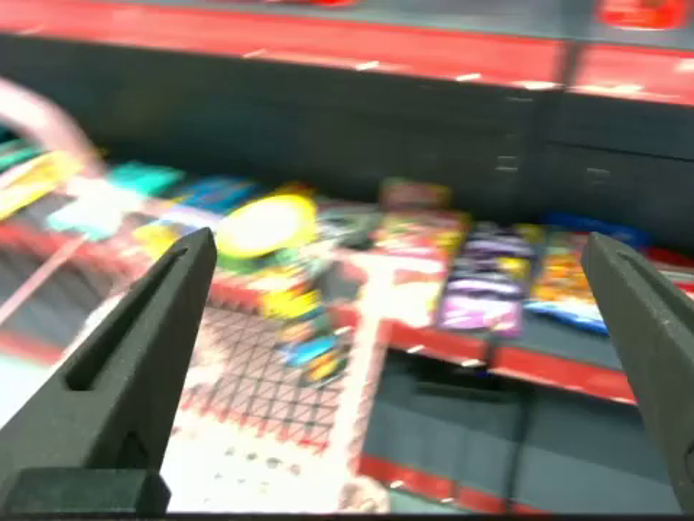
Operator: Which is closer to the camera if you compare the surface at (690,96) and the surface at (596,411)?
Robot: The surface at (690,96)
Operator: The surface at (500,407) to the surface at (690,96), how far? Round it.
Robot: 77 centimeters
Operator: what's the real distance the surface at (295,259) to the surface at (268,185)
Round it.
Robot: 59 centimeters
Operator: distance camera the surface at (372,167)
Round it.
Robot: 88 centimeters
Operator: The surface at (268,185) closer than 70 centimeters to the lens?
Robot: No
Operator: The surface at (500,407) is how far from the camera? Round it.
Robot: 99 centimeters
Operator: Distance of the surface at (295,259) from camera < 20 centimeters?
Robot: No
